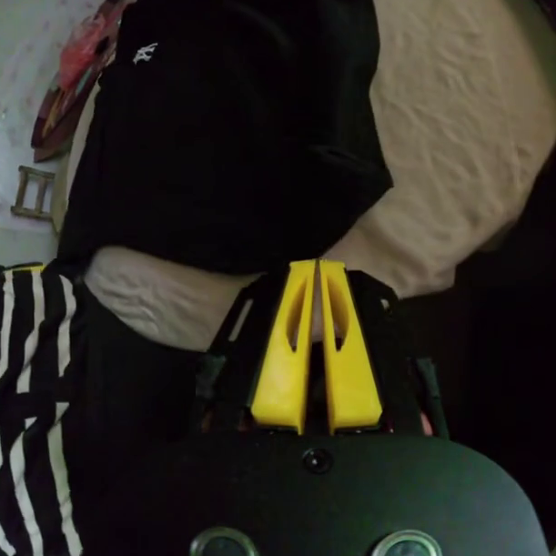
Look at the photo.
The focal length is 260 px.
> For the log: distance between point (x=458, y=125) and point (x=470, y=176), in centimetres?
Around 4.9 cm.
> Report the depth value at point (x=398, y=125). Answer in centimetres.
Around 18.3 cm.
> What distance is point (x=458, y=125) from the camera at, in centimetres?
Around 15.7 cm.
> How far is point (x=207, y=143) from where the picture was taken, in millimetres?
Around 277 mm.
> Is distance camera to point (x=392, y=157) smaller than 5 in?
No.
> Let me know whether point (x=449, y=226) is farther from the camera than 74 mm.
Yes.
